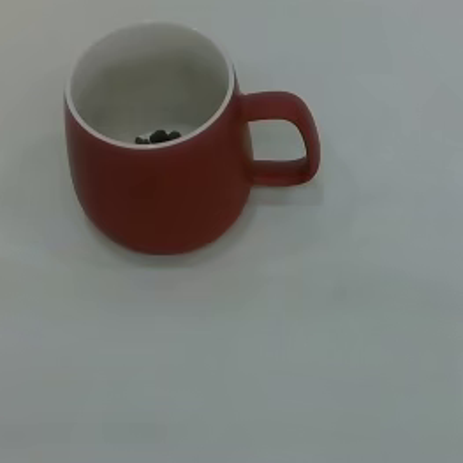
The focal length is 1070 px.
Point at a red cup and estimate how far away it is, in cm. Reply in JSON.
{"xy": [155, 76], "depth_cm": 56.0}
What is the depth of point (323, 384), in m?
0.522
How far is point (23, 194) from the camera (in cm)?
57.9
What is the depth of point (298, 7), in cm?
64.1
